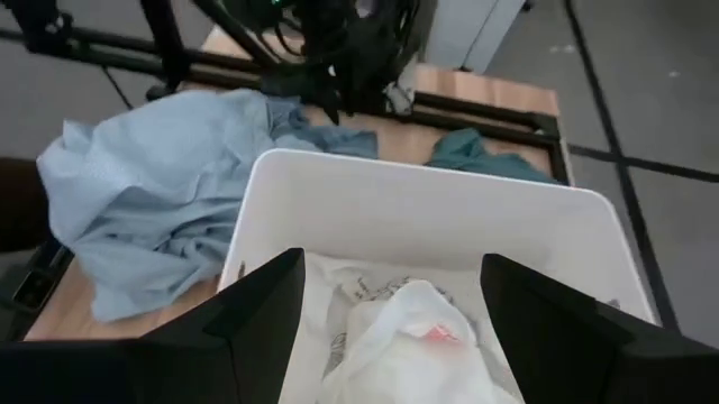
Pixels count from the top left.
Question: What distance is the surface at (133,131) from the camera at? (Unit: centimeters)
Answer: Approx. 43.8 cm.

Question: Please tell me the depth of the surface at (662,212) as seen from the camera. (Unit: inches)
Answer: Approx. 67.5 in.

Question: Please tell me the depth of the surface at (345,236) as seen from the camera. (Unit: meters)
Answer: Approx. 0.464 m.

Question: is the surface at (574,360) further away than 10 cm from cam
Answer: Nope.

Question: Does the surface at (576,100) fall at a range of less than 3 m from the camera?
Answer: Yep.

